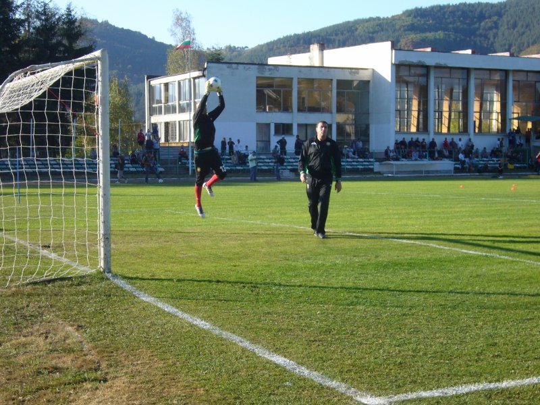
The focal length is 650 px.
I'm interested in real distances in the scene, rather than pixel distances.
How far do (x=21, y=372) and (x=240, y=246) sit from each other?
657cm

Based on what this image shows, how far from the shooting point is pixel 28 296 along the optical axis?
24.5 feet

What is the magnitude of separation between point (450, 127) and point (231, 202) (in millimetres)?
46803

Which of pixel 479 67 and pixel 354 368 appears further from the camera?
pixel 479 67

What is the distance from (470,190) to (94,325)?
25218 mm

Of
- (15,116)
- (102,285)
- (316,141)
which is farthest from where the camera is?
(15,116)

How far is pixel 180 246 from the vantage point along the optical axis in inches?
447

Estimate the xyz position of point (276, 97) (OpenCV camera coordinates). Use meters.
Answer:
(0.58, -9.52, 58.91)

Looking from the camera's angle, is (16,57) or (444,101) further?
(444,101)

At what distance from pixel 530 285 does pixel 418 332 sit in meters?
2.77

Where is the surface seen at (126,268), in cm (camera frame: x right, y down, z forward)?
(-202, 93, 916)

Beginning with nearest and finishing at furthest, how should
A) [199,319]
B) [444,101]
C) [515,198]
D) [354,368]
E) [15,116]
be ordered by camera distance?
[354,368]
[199,319]
[515,198]
[15,116]
[444,101]

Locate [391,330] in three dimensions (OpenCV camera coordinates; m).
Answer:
(1.16, 1.22, 6.17)

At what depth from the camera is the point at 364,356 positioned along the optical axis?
17.7 ft

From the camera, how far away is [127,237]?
41.3ft

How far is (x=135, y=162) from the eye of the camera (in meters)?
45.7

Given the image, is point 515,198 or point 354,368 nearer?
point 354,368

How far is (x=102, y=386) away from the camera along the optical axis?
15.7 ft

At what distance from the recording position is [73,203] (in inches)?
841

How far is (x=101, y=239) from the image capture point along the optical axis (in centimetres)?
888

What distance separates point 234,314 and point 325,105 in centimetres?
5585

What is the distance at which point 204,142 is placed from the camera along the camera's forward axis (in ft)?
41.2

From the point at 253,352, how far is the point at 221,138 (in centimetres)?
4990
